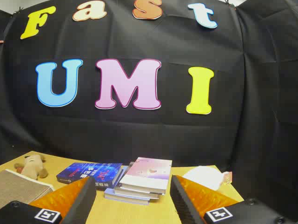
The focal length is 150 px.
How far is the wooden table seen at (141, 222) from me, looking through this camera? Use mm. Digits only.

344

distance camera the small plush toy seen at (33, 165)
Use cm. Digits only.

53.1

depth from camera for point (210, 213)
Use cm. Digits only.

6.4

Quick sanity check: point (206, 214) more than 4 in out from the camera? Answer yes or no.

No

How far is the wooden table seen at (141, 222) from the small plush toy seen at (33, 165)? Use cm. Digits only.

57.1

